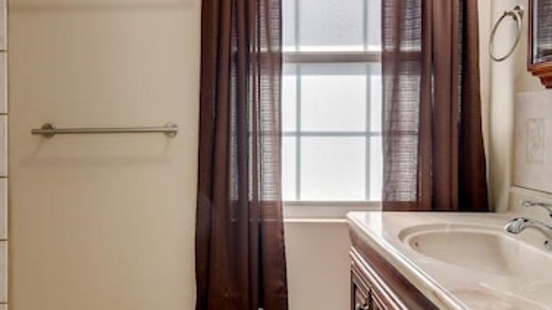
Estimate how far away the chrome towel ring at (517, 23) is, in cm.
168.8
